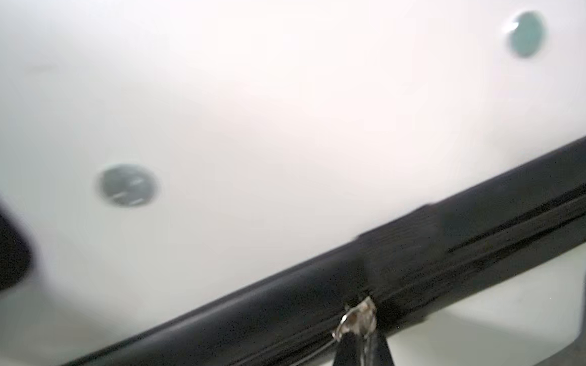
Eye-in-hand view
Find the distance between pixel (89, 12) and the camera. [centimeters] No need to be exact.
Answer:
8
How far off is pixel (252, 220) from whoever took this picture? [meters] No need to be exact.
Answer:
0.09
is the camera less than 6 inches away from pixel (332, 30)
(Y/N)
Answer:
Y.
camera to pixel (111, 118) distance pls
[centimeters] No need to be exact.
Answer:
8
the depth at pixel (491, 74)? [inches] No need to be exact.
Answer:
3
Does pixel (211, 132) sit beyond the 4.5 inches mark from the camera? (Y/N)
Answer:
N.
